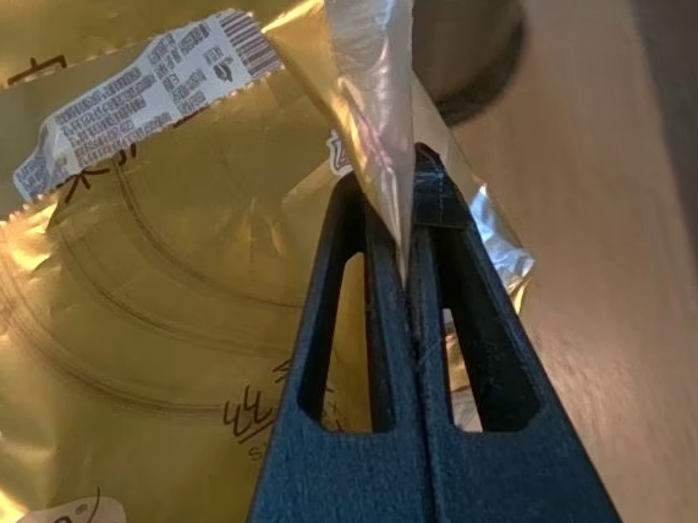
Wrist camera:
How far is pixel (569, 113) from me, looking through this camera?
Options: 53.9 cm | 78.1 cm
78.1 cm
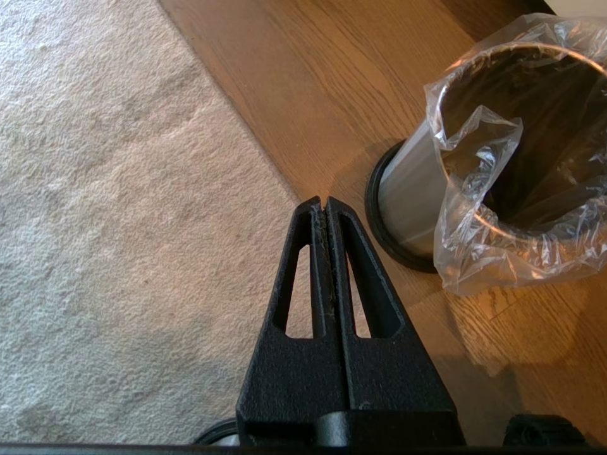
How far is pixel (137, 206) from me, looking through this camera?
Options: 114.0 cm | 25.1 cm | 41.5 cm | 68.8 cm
68.8 cm
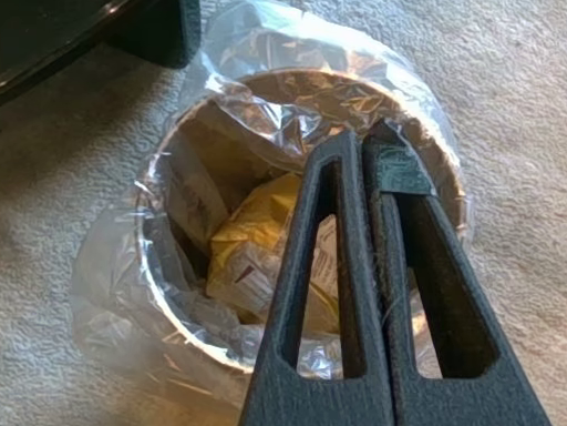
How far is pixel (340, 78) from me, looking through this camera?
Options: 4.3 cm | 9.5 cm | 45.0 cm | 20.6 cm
45.0 cm
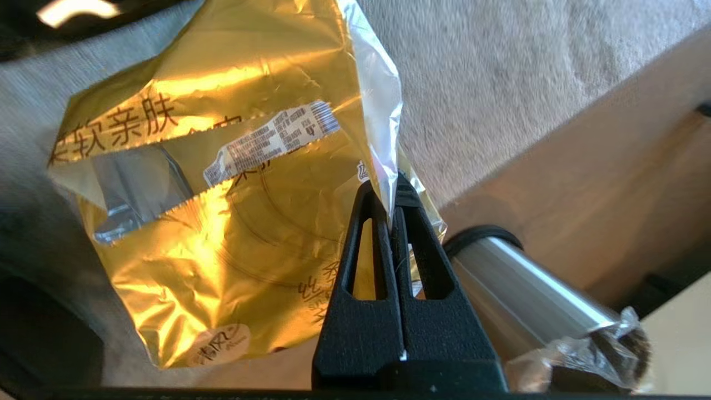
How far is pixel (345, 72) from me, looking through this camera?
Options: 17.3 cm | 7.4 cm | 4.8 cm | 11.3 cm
11.3 cm
